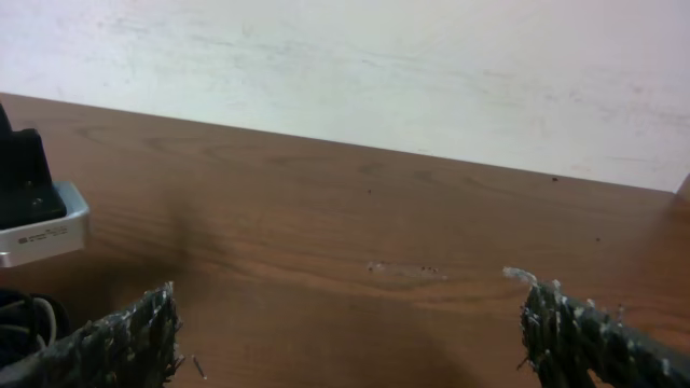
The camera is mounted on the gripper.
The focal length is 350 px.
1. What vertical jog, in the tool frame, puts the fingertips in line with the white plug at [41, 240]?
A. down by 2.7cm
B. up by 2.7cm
A
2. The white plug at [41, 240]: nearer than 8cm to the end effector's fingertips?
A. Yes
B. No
B
